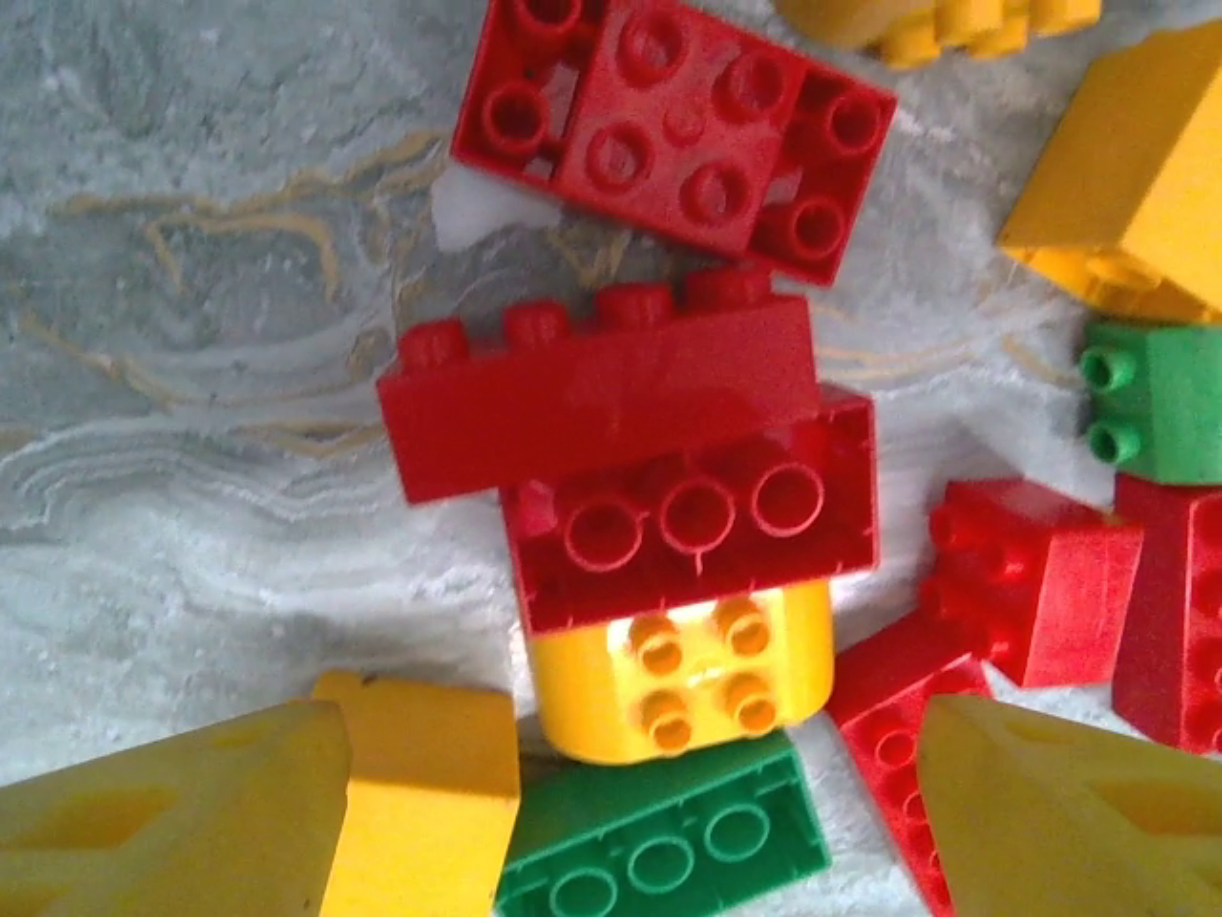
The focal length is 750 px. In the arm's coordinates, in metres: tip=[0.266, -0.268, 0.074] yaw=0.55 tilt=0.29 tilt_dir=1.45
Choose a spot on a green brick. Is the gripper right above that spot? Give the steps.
Green brick: at (1152, 377)
Going straight down, the gripper lands at: (593, 621)
Gap right in the image: about 0.109 m
Gap up in the image: about 0.039 m
Image right, in the arm's axes = (cos(yaw), sin(yaw)) = (cos(0.55), sin(0.55)) = (0.853, 0.523)
Image up, in the arm's axes = (-sin(yaw), cos(yaw)) = (-0.523, 0.853)
Move = gap right * image right + gap up * image up = 0.109 * (0.853, 0.523) + 0.039 * (-0.523, 0.853) = (0.073, 0.090) m
New position = tip + move = (0.266, -0.268) + (0.073, 0.090) = (0.339, -0.178) m
Distance to move = sqrt(0.073^2 + 0.090^2) = 0.116 m
Lined up (within 0.02 m)? 0.116 >= 0.02, so no
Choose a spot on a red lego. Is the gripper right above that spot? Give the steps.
Red lego: at (652, 113)
Going straight down, the gripper lands at: (593, 621)
Gap right in the image: about 0.010 m
Gap up in the image: about 0.079 m
Image right, in the arm's axes = (cos(yaw), sin(yaw)) = (cos(0.55), sin(0.55)) = (0.853, 0.523)
Image up, in the arm's axes = (-sin(yaw), cos(yaw)) = (-0.523, 0.853)
Move = gap right * image right + gap up * image up = 0.010 * (0.853, 0.523) + 0.079 * (-0.523, 0.853) = (-0.033, 0.073) m
New position = tip + move = (0.266, -0.268) + (-0.033, 0.073) = (0.233, -0.195) m
Distance to move = sqrt((-0.033)^2 + 0.073^2) = 0.080 m
Lined up (within 0.02 m)? 0.080 >= 0.02, so no
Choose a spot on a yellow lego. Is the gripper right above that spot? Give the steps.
Yellow lego: at (707, 673)
Going straight down, the gripper lands at: (593, 621)
Gap right in the image: about 0.021 m
Gap up in the image: about -0.013 m
Image right, in the arm's axes = (cos(yaw), sin(yaw)) = (cos(0.55), sin(0.55)) = (0.853, 0.523)
Image up, in the arm's axes = (-sin(yaw), cos(yaw)) = (-0.523, 0.853)
Move = gap right * image right + gap up * image up = 0.021 * (0.853, 0.523) + (-0.013) * (-0.523, 0.853) = (0.025, 0.000) m
New position = tip + move = (0.266, -0.268) + (0.025, 0.000) = (0.291, -0.268) m
Distance to move = sqrt(0.025^2 + 0.000^2) = 0.025 m
Lined up (within 0.02 m)? 0.025 >= 0.02, so no
